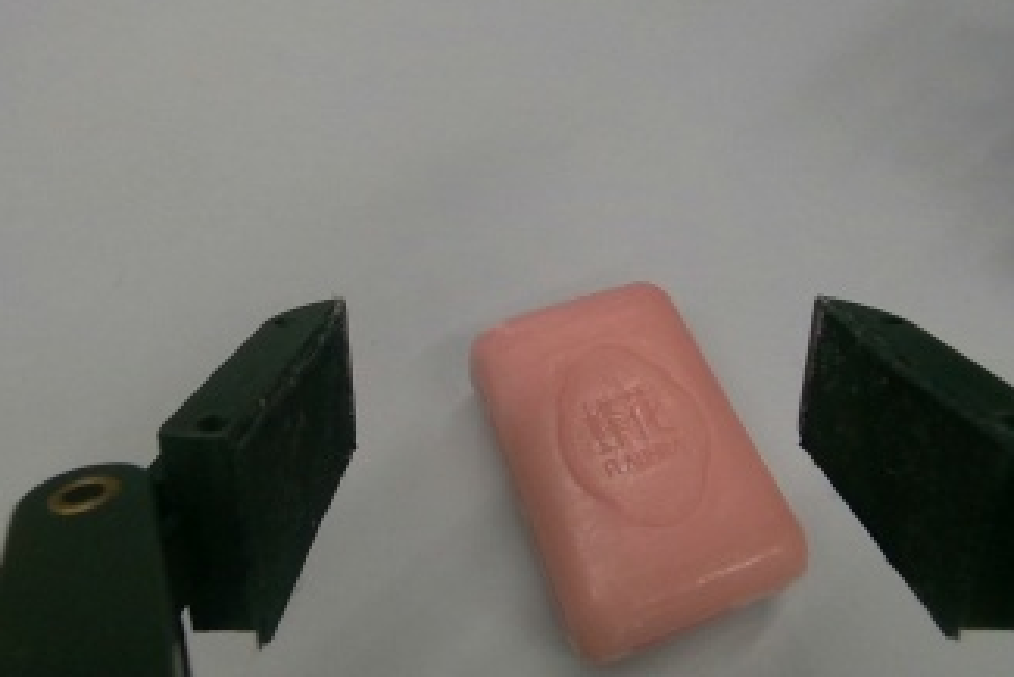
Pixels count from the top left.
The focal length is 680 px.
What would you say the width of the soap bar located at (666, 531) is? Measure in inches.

2.0 in

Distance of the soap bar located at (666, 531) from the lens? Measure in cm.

13.7 cm

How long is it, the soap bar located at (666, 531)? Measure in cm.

7.5 cm

